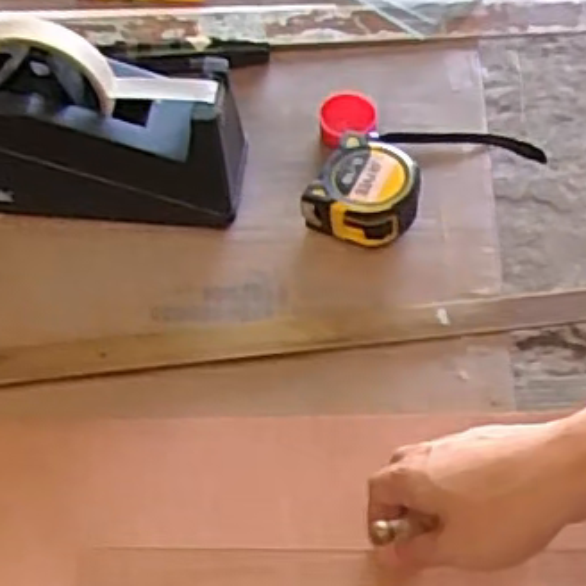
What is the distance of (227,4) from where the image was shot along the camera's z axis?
80.4cm

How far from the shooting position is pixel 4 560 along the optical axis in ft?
1.821

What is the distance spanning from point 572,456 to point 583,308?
0.236m

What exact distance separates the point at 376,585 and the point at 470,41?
0.424 metres

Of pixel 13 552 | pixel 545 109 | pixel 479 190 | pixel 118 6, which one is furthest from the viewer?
pixel 545 109

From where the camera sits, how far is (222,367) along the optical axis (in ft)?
2.030

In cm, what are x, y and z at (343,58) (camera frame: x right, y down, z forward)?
(3.9, -17.7, 76.8)

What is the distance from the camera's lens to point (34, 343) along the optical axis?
0.637m

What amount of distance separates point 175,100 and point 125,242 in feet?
0.351

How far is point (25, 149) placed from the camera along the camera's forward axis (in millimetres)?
640

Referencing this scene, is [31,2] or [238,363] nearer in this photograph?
[238,363]

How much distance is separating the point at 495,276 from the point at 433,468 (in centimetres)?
22.0

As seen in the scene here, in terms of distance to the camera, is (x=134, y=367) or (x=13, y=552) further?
(x=134, y=367)

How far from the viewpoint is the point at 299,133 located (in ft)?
2.399

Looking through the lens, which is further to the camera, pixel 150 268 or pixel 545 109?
pixel 545 109

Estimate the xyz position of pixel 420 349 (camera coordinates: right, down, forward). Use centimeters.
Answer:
(8.0, 3.5, 62.6)

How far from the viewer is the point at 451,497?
448 mm

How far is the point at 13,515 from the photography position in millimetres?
567

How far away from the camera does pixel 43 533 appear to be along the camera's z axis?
0.561 meters

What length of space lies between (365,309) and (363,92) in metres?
0.189

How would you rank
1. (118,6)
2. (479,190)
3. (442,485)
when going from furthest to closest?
(118,6), (479,190), (442,485)

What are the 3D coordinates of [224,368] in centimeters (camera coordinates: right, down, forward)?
(-4.1, 4.6, 61.8)

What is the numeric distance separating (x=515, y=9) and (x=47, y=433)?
0.479 meters
